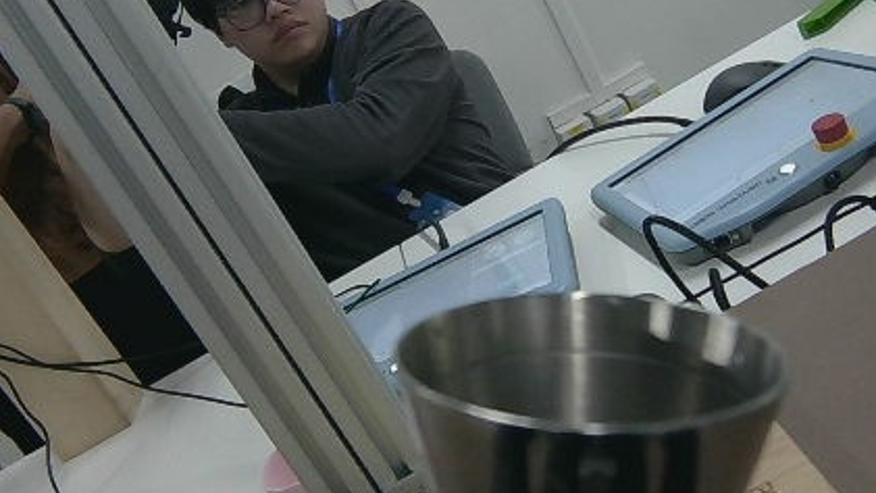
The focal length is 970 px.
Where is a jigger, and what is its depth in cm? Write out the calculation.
Location: (591, 427)
Opposite edges: (433, 480), (748, 480)
Span in the image = 748 − 433 = 315 px
Physical span ≈ 4.4 cm
Distance from the camera = focal length × physical span ÷ span in the image = 970 × 4.4 ÷ 315 = 13.5 cm
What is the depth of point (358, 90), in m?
1.321
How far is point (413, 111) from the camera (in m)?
1.322
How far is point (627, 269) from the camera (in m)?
0.878
